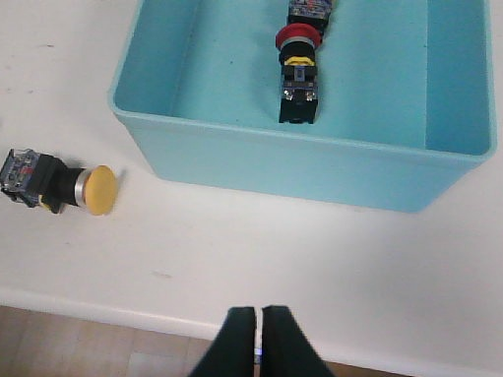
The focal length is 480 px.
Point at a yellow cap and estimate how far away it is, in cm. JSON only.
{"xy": [100, 184], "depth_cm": 35.8}
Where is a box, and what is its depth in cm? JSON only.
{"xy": [403, 125], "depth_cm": 40.8}
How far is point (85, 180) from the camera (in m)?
0.354
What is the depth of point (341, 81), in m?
0.427
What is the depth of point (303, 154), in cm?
30.9
